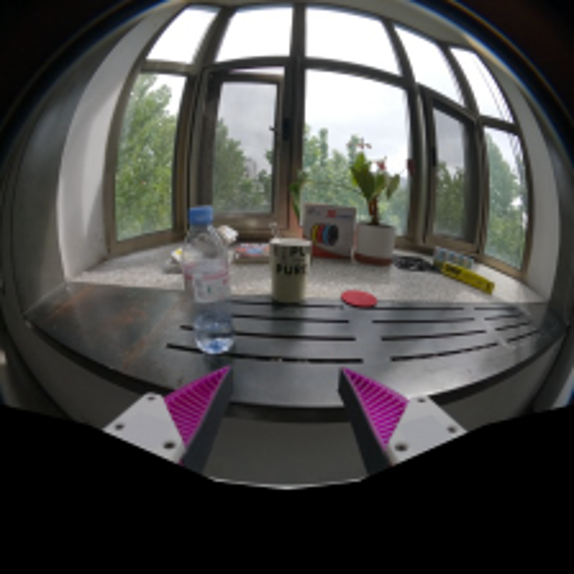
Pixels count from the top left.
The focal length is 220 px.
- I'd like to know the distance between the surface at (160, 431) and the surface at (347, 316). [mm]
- 422 millimeters.
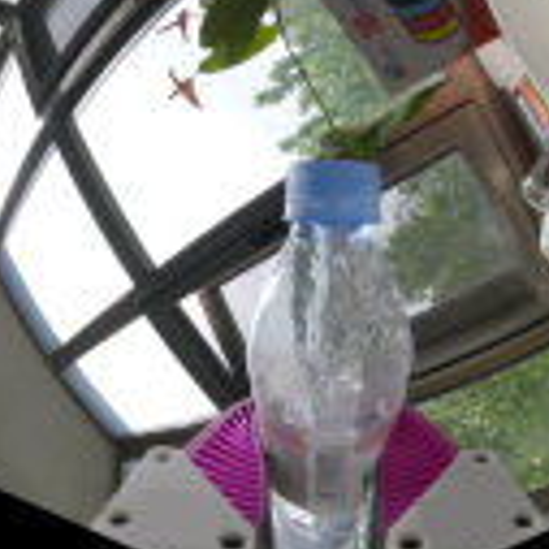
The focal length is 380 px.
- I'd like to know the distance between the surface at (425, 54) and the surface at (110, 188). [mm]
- 1073 millimeters.
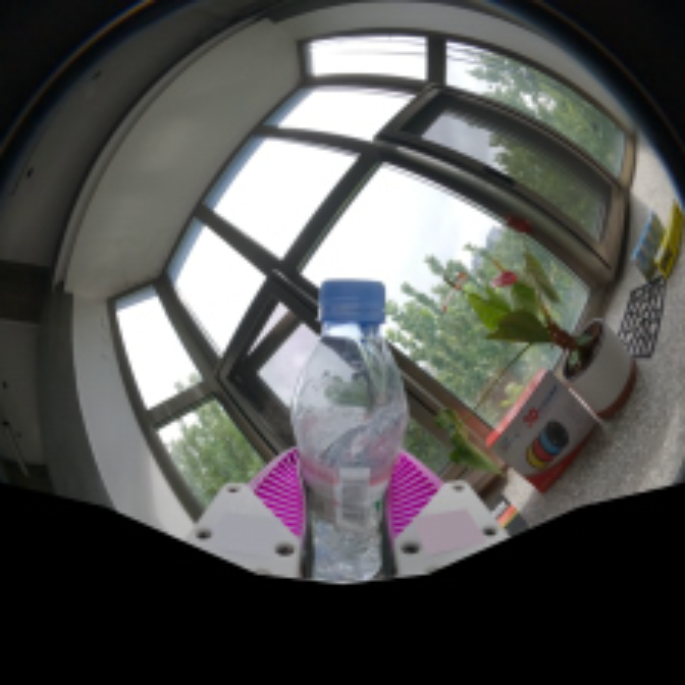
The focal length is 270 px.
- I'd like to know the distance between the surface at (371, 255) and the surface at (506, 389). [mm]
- 694 millimeters.
